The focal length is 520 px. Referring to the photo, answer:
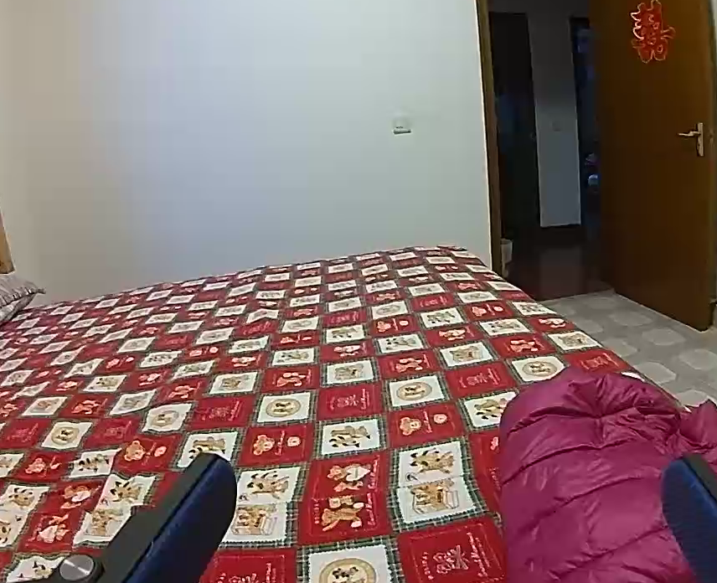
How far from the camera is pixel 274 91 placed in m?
2.158

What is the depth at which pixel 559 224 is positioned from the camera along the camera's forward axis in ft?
13.068

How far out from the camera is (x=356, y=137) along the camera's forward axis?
2251mm

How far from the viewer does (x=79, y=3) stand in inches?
75.76

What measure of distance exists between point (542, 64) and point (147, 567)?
4.282 metres

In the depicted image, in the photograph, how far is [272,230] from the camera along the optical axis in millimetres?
2294

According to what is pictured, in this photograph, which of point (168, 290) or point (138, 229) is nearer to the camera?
point (168, 290)

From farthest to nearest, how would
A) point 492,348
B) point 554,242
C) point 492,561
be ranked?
point 554,242 → point 492,348 → point 492,561

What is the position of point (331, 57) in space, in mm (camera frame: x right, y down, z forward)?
(-151, -1038, 2149)

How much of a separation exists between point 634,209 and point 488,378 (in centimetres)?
213.1

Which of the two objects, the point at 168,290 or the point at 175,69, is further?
the point at 175,69

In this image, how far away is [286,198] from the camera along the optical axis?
7.444 ft

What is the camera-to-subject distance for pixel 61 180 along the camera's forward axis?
209.8 centimetres

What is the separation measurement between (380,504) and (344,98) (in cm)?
201.9

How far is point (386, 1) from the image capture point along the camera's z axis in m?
2.112

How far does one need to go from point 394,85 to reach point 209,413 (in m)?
1.889

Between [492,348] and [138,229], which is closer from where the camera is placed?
[492,348]

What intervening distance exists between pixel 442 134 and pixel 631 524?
2190mm

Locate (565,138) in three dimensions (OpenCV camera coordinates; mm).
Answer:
(1641, -1260, 3829)

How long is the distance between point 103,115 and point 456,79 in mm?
1638

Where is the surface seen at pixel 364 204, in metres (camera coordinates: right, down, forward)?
(0.024, -0.390, 2.325)

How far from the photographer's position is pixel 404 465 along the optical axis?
55.8cm

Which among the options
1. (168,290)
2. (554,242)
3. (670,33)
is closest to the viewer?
(168,290)
